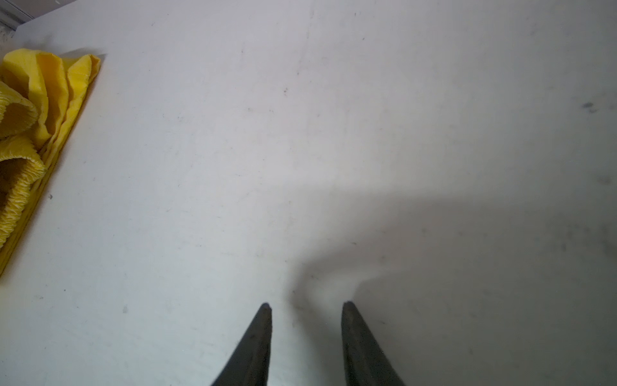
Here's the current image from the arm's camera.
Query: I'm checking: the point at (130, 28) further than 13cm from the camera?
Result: yes
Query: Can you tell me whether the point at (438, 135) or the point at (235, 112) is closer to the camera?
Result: Closer: the point at (438, 135)
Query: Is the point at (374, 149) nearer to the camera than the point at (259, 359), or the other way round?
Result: The closer one is the point at (259, 359).
